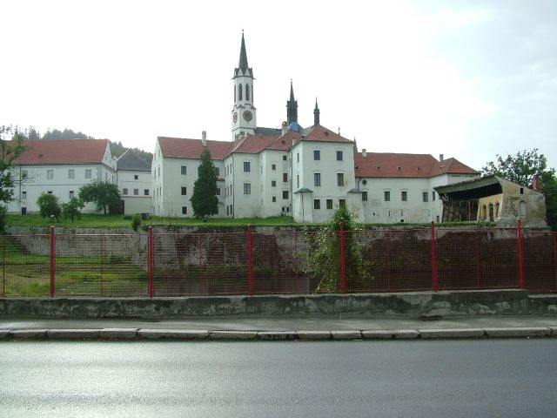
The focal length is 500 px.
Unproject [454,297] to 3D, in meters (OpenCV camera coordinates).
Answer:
(4.54, 2.28, 12.86)

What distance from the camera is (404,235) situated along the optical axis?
1667cm

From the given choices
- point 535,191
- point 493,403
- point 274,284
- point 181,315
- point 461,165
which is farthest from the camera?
point 461,165

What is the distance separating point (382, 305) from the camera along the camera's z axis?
12.7 metres

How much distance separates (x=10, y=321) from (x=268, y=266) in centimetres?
1199

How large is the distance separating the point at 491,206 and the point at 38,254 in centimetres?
5680

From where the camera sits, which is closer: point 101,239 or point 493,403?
point 493,403

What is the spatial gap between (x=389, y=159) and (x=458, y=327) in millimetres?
70144

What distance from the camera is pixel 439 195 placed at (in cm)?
7312

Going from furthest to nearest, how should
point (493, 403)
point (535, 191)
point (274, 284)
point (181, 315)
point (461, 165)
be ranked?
point (461, 165) > point (535, 191) > point (274, 284) > point (181, 315) > point (493, 403)

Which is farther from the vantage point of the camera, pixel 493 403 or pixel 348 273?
pixel 348 273

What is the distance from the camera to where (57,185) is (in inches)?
3113

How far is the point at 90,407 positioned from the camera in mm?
5961

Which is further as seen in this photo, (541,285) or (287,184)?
(287,184)

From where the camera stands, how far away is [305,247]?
56.4 feet

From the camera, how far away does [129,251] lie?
1541cm

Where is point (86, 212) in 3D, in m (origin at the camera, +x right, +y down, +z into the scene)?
(-29.22, 0.60, 76.00)

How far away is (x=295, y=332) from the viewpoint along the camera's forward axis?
10.7 meters

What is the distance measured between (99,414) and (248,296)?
23.3 ft

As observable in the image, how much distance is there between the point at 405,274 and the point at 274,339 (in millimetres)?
5378

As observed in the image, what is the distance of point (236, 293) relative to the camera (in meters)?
13.5

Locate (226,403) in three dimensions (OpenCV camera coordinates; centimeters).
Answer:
(-64, 240, 616)

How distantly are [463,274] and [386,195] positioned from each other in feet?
206
